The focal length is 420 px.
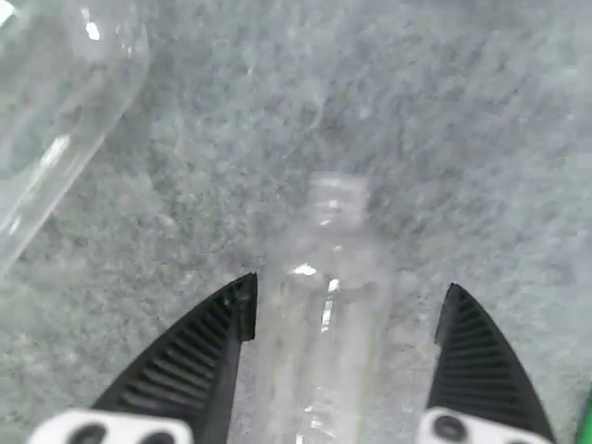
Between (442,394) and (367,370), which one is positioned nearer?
(442,394)

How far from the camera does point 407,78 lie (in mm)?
146

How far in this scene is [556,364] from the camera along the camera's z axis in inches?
7.51

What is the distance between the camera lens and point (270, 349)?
0.160m

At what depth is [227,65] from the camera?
0.136 metres

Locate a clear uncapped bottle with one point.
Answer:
[327,241]

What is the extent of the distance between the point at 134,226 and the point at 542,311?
171 mm

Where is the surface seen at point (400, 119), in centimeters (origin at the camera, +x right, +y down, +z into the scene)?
(3.4, -3.7, 15.0)

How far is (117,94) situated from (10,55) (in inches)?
1.27

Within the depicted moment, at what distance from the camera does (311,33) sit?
13.8 cm

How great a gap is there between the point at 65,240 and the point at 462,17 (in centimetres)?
15.6

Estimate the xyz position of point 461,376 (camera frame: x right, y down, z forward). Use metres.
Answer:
(0.034, 0.034, 0.092)

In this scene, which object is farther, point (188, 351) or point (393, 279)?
point (393, 279)

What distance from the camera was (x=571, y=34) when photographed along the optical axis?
15.1 cm

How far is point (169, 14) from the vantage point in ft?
0.426

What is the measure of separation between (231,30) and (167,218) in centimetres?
6.6

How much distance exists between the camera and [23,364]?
0.498ft

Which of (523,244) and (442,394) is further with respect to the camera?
(523,244)
